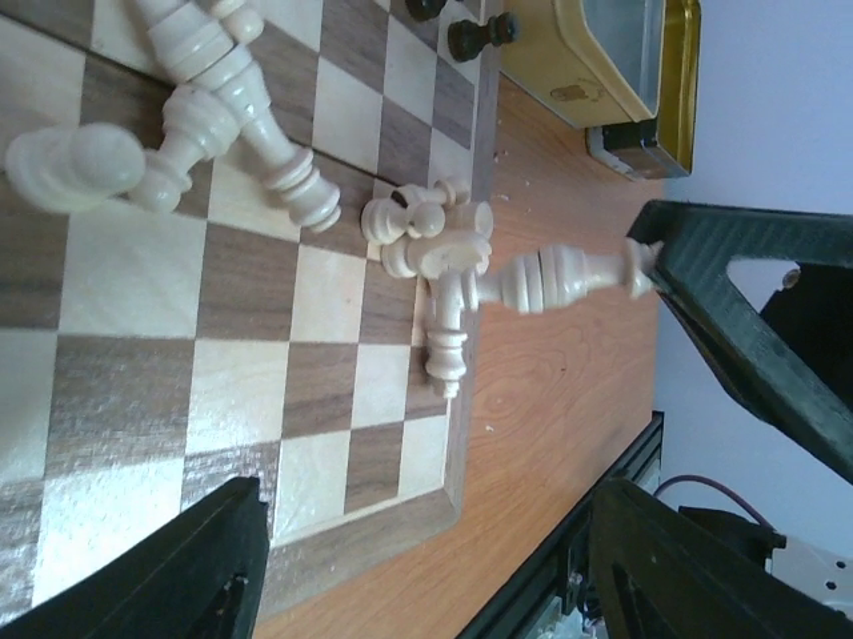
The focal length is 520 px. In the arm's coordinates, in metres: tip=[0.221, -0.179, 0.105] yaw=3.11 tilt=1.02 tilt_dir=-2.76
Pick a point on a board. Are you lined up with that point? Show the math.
Board: at (191, 349)
Where the gripper would land if it went straight down: (205, 443)
Error right in the picture ≈ -0.003 m
Error up in the picture ≈ 0.025 m
Picture right, in the arm's axes = (cos(yaw), sin(yaw)) = (cos(3.11), sin(3.11)) = (-1.000, 0.032)
Picture up, in the arm's axes = (-sin(yaw), cos(yaw)) = (-0.032, -1.000)
Move = error right * picture right + error up * picture up = -0.003 * (-1.000, 0.032) + 0.025 * (-0.032, -1.000) = (0.002, -0.025) m
Target = tip + move = (0.221, -0.179) + (0.002, -0.025) = (0.223, -0.204) m
Distance to move = sqrt(0.002^2 + (-0.025)^2) = 0.025 m
Lined up (within 0.02 m)? 0.025 >= 0.02, so no
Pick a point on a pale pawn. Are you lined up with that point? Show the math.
Pale pawn: at (67, 169)
Where the gripper would land if it went straight down: (205, 443)
Error right in the picture ≈ -0.035 m
Error up in the picture ≈ 0.062 m
Picture right, in the arm's axes = (cos(yaw), sin(yaw)) = (cos(3.11), sin(3.11)) = (-1.000, 0.032)
Picture up, in the arm's axes = (-sin(yaw), cos(yaw)) = (-0.032, -1.000)
Move = error right * picture right + error up * picture up = -0.035 * (-1.000, 0.032) + 0.062 * (-0.032, -1.000) = (0.033, -0.063) m
Target = tip + move = (0.221, -0.179) + (0.033, -0.063) = (0.254, -0.242) m
Distance to move = sqrt(0.033^2 + (-0.063)^2) = 0.071 m
Lined up (within 0.02 m)? 0.071 >= 0.02, so no
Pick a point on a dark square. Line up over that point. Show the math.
Dark square: at (249, 266)
Where the gripper would land if it went straight down: (205, 443)
Error right in the picture ≈ 0.015 m
Error up in the picture ≈ 0.045 m
Picture right, in the arm's axes = (cos(yaw), sin(yaw)) = (cos(3.11), sin(3.11)) = (-1.000, 0.032)
Picture up, in the arm's axes = (-sin(yaw), cos(yaw)) = (-0.032, -1.000)
Move = error right * picture right + error up * picture up = 0.015 * (-1.000, 0.032) + 0.045 * (-0.032, -1.000) = (-0.016, -0.045) m
Target = tip + move = (0.221, -0.179) + (-0.016, -0.045) = (0.205, -0.224) m
Distance to move = sqrt((-0.016)^2 + (-0.045)^2) = 0.048 m
Lined up to begin with (within 0.02 m)? 0.048 >= 0.02, so no
